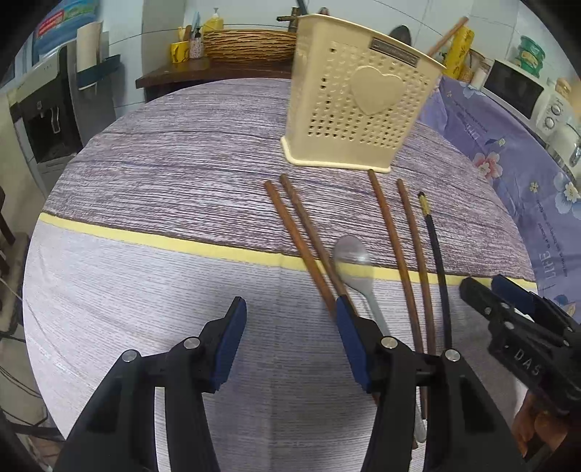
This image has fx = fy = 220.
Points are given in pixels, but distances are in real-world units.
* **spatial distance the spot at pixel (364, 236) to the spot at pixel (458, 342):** 127 mm
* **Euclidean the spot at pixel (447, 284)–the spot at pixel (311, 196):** 154 mm
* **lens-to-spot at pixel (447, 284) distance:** 167 mm
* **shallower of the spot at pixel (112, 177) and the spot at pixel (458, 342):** the spot at pixel (458, 342)
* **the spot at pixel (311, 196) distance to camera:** 199 mm
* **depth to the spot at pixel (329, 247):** 169 mm
